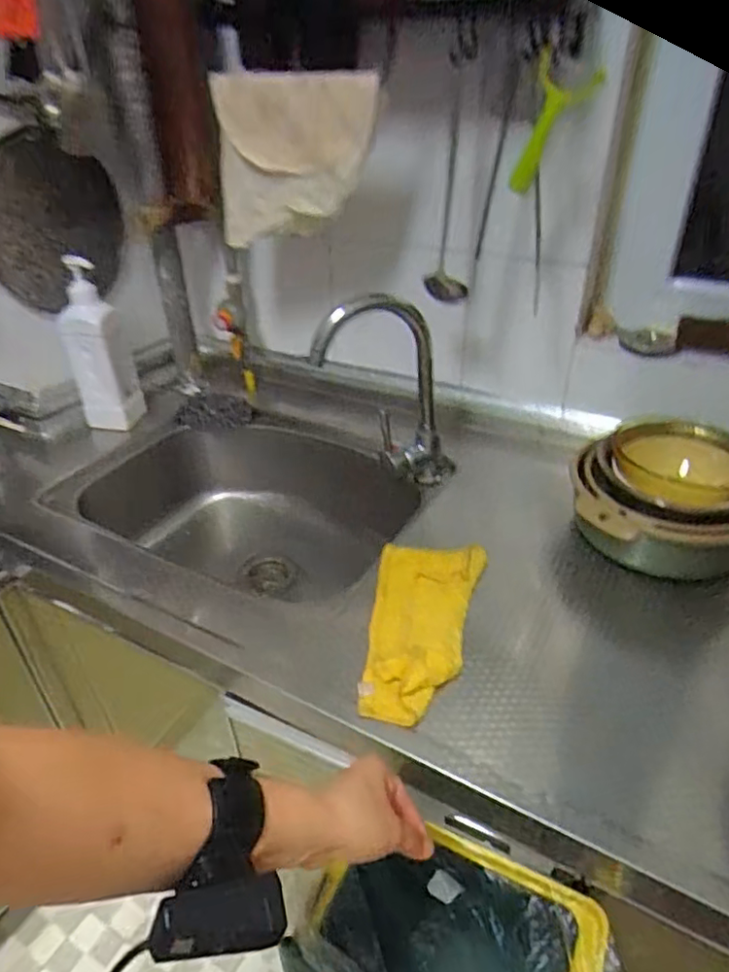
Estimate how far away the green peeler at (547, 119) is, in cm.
66.9
